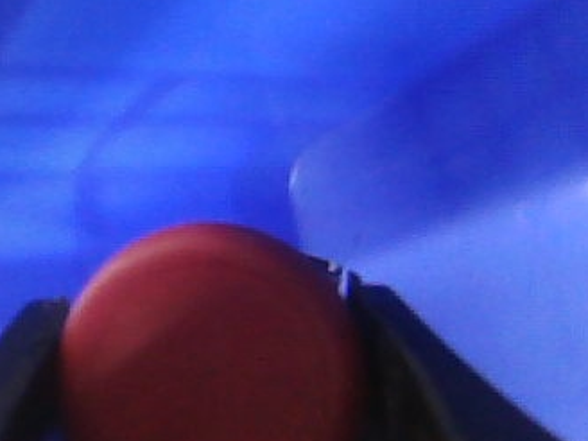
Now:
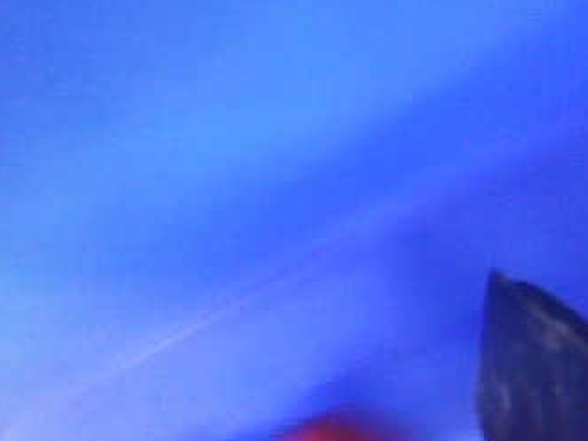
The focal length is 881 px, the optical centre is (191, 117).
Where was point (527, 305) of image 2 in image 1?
on the gripper
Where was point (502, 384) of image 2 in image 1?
on the gripper
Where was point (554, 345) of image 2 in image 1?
on the gripper
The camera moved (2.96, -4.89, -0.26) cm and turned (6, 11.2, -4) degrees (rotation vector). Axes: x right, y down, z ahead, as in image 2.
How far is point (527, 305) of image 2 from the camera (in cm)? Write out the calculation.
Match in image 1: it moves with the camera, so can't triangulate
Estimated depth ≈ 10.4 cm
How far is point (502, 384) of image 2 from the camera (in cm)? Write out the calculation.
Match in image 1: it moves with the camera, so can't triangulate
Estimated depth ≈ 10.8 cm
